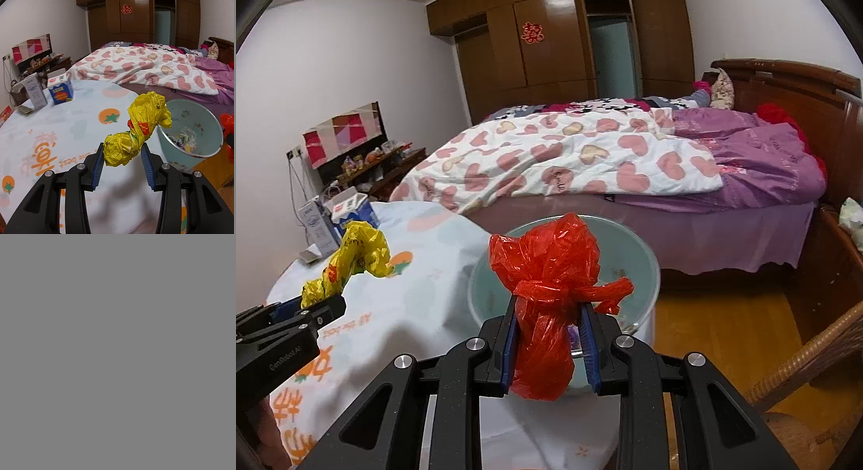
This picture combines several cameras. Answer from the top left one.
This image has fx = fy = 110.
### How far back from the lens is the cluttered shelf at (47, 60)? Answer in centimeters.
Looks like 157.2 cm.

### how far away is point (89, 64) from the camera in this shot
Answer in centimeters.
87.4 cm or so.

### Which would the camera see as farther away: point (179, 116) or point (104, 118)?
Point (179, 116), by depth.

### If I drew a straight line from the cluttered shelf at (47, 60) to point (104, 118), how long would it be? Answer in centimeters.
~209.3 cm

### So how far away from us is point (83, 134) in this picture? Answer in centimeters.
It's roughly 24.8 cm from the lens.

